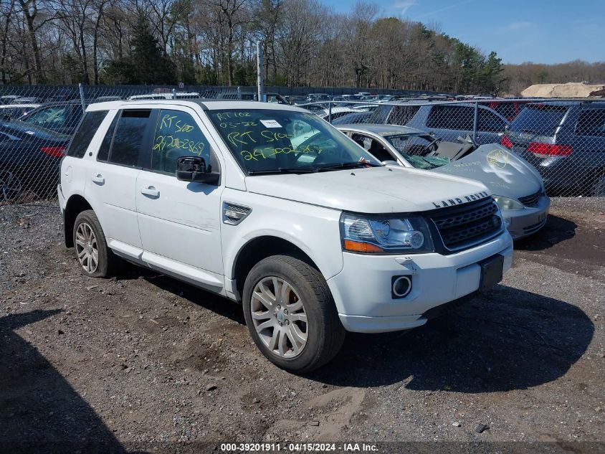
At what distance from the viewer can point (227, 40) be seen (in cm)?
5513

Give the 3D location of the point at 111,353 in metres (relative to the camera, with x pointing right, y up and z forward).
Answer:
(-1.48, -0.98, 3.89)

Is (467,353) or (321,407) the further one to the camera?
(467,353)

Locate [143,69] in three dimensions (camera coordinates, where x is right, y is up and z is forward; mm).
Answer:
(-14927, 14689, 46854)

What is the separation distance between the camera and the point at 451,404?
3179 mm

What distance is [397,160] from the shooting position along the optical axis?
6640mm

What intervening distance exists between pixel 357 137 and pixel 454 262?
4188 mm

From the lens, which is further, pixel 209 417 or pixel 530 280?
pixel 530 280

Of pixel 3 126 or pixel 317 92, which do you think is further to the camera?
pixel 317 92

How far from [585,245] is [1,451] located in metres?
6.77

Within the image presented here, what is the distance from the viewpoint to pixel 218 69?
5744cm

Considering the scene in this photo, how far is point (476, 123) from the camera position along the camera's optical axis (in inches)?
370

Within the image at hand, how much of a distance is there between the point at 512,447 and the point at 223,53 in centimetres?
5821

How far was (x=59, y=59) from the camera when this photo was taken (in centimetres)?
3929

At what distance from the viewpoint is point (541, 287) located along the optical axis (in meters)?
5.19

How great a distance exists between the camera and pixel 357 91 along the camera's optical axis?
161 ft

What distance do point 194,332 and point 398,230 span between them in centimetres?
206

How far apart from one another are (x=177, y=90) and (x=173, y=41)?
4044 centimetres

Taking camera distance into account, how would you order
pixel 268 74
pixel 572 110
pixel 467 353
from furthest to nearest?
pixel 268 74, pixel 572 110, pixel 467 353

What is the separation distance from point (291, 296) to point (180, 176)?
1259 millimetres

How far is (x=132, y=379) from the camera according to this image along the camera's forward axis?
3.51m

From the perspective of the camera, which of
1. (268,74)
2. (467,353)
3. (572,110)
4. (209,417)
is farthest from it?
(268,74)

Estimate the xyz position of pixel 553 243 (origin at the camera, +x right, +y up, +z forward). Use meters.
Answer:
(3.40, -0.22, 6.79)
